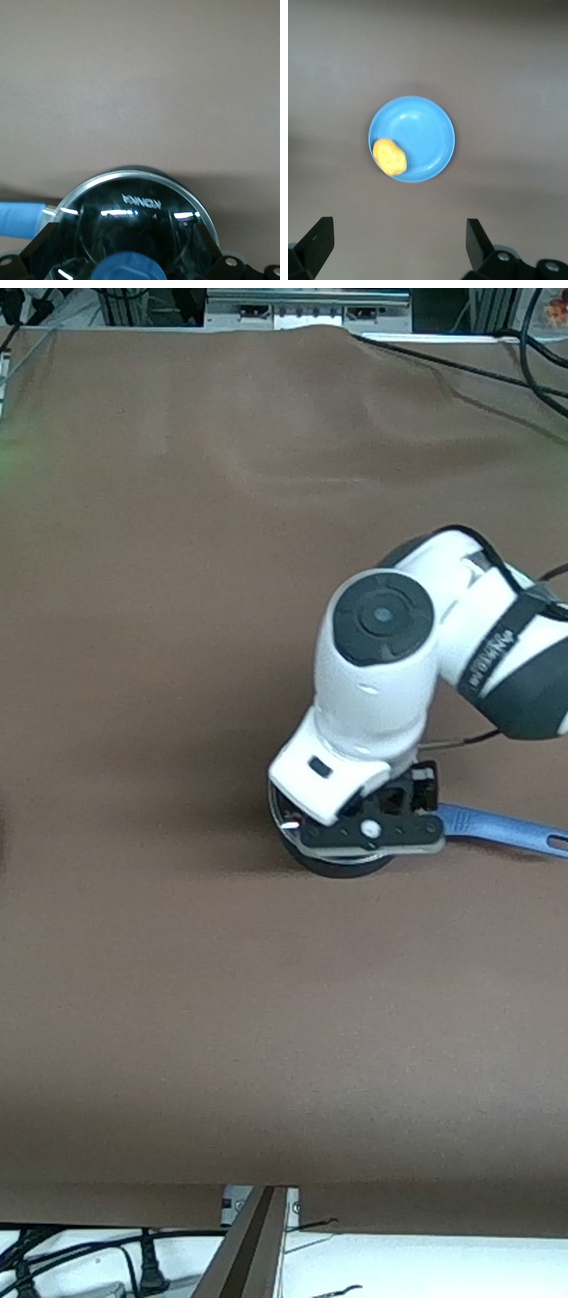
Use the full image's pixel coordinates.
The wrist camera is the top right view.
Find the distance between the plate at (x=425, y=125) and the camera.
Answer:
52.9 cm
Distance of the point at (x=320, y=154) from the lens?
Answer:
55.0 cm
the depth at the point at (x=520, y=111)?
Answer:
53.0 cm
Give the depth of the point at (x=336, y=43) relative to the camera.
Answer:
51.1 cm
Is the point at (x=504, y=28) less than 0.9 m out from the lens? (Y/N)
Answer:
Y
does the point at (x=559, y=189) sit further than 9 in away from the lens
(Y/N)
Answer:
Y
